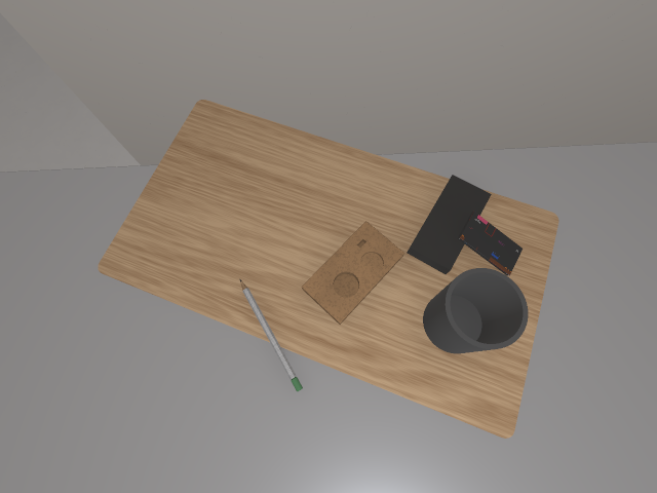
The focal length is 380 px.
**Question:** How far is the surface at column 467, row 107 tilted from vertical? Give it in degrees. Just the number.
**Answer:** 0

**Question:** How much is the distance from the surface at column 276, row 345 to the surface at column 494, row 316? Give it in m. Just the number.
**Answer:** 0.241

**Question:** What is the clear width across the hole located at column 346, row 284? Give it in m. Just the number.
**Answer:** 0.031

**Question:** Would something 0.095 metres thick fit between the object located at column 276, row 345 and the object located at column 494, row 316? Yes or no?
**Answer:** yes

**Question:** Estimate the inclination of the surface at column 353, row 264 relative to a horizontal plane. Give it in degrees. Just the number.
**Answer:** 0

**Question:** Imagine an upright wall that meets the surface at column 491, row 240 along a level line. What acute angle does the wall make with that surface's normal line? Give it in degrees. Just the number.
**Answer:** 18

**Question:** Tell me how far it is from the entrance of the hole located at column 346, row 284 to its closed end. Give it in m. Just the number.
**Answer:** 0.011

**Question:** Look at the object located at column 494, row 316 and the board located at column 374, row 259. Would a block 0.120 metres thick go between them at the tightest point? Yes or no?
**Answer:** no

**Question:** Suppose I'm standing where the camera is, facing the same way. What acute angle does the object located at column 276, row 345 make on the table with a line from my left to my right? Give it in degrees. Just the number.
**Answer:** 59

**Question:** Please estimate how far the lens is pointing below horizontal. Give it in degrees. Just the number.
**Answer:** 71

